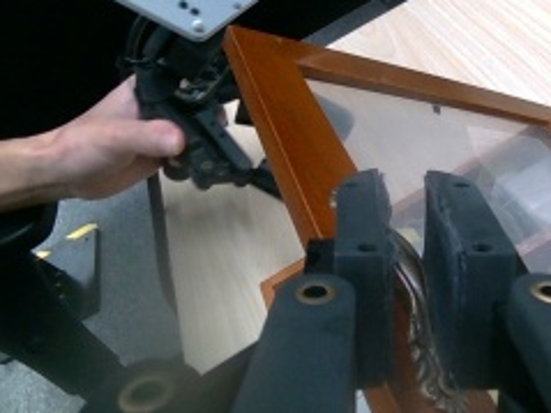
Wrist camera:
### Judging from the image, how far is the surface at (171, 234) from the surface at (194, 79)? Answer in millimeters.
About 177 millimetres apart.

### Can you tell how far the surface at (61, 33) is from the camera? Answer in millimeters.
716 millimetres.

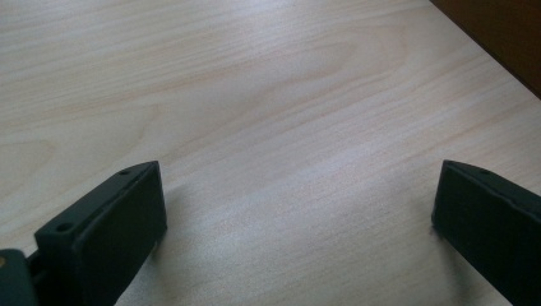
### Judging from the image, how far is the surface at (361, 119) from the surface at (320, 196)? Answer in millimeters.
About 41 millimetres apart.

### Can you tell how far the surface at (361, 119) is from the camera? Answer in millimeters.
121 millimetres.

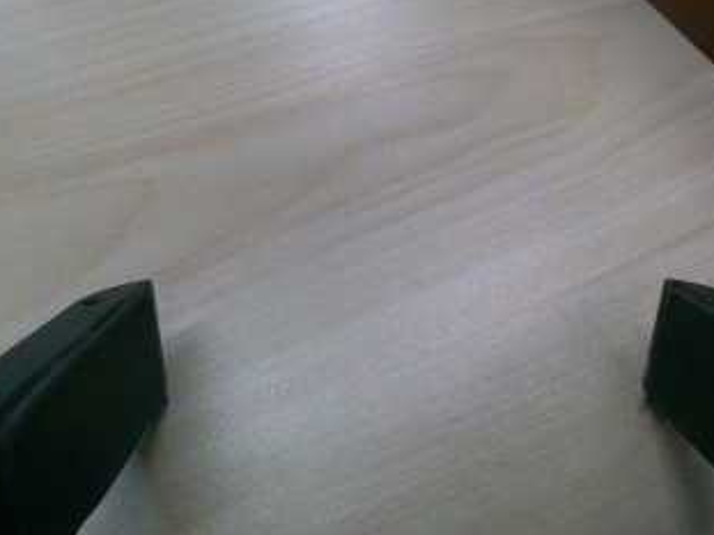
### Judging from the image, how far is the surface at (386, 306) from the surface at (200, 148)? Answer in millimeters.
About 64 millimetres apart.

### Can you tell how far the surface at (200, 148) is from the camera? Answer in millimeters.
128 millimetres.

